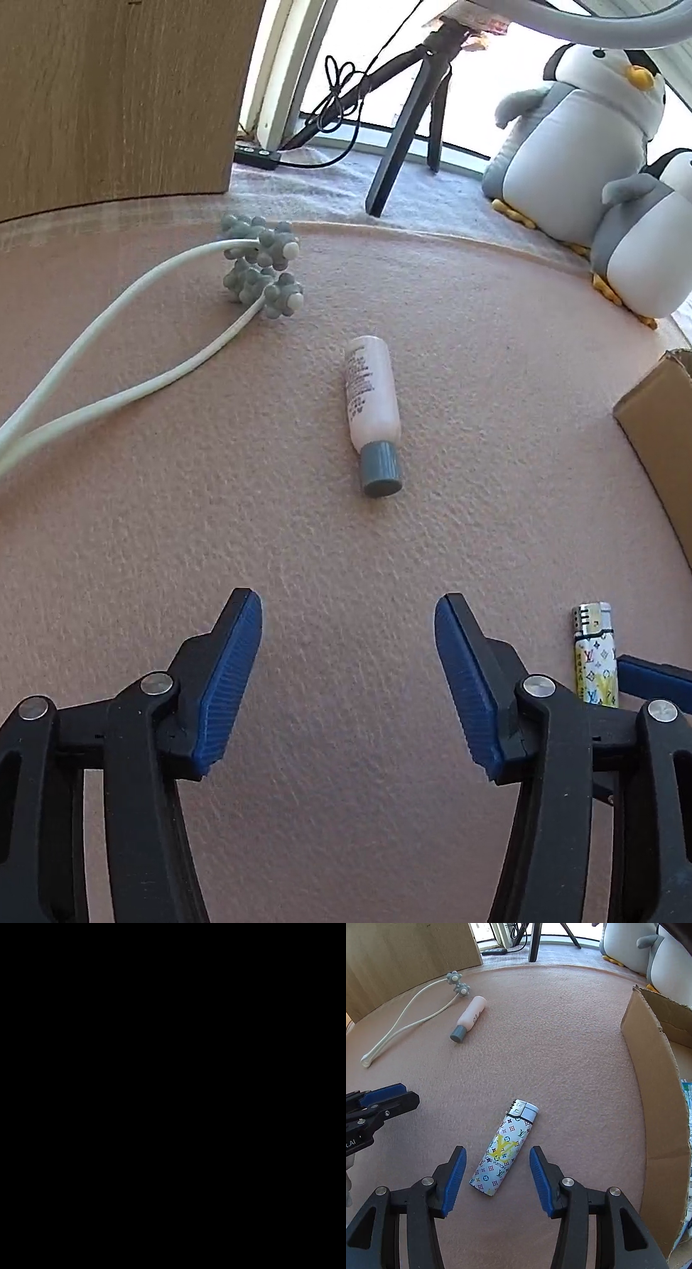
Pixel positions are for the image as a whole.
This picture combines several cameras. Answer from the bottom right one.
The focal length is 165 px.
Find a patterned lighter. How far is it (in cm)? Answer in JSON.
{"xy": [506, 1149], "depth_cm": 12.5}
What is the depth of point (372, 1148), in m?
0.174
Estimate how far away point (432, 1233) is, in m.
0.045
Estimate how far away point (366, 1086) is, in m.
0.220
